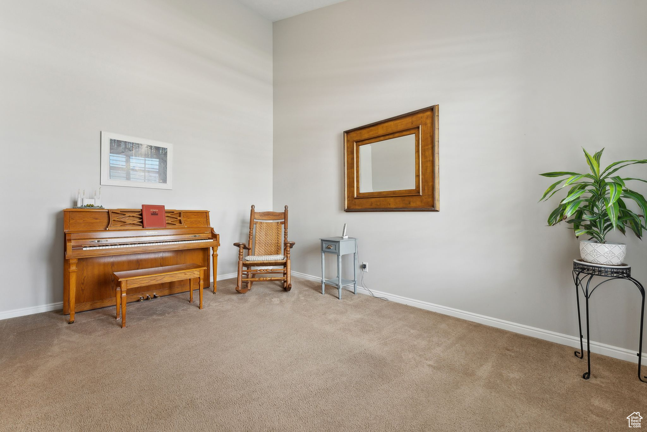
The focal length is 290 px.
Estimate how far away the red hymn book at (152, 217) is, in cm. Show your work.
Edge pixels: (142, 216), (165, 216)
Real size: about 25.8 cm
Apparent size = 165 - 142 = 23 px
Depth = focal length * real size / apparent size = 290 * 25.8 / 23 = 325.3 cm
